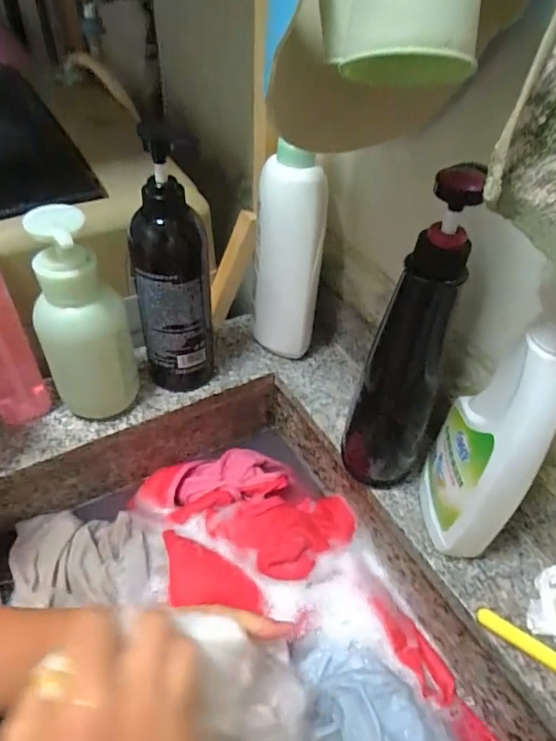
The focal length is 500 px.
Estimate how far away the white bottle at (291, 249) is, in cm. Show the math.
Edge pixels: (295, 147), (285, 358)
True size ~ 21.7 cm
Size in the image = sqrt((295 - 285)**2 + (358 - 147)**2) = 211 px
Distance = focal length * true size / size in the image = 500 * 21.7 / 211 = 51.4 cm
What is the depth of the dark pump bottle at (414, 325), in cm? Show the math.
Edge pixels: (453, 165), (373, 487)
True size ~ 25.2 cm
Size in the image = sqrt((453 - 373)**2 + (487 - 165)**2) = 332 px
Distance = focal length * true size / size in the image = 500 * 25.2 / 332 = 38.0 cm
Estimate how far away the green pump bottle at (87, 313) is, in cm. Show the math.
Edge pixels: (41, 206), (113, 417)
True size ~ 19.1 cm
Size in the image = sqrt((113 - 41)**2 + (417 - 206)**2) = 223 px
Distance = focal length * true size / size in the image = 500 * 19.1 / 223 = 42.8 cm
